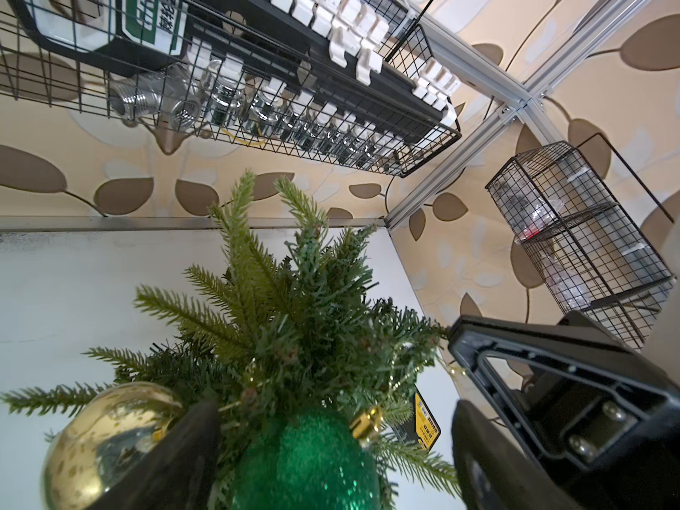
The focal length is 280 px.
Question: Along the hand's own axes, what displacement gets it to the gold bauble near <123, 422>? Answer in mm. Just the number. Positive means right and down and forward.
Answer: -82, +15, +8

